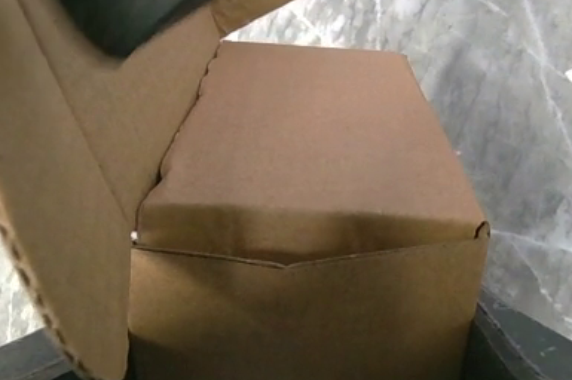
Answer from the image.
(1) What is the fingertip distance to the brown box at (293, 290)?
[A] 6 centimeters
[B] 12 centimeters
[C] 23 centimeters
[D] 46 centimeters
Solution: A
